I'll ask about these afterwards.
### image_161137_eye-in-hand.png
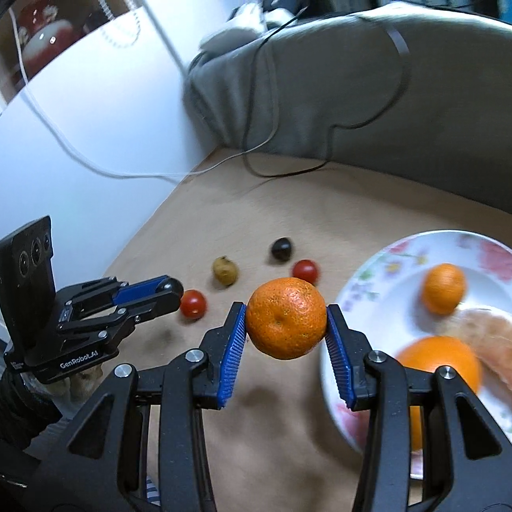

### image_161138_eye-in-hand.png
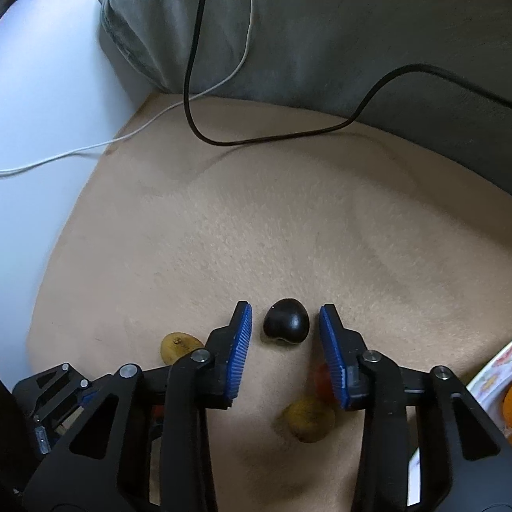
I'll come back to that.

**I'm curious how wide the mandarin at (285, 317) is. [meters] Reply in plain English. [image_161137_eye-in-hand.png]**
Approximately 0.037 m.

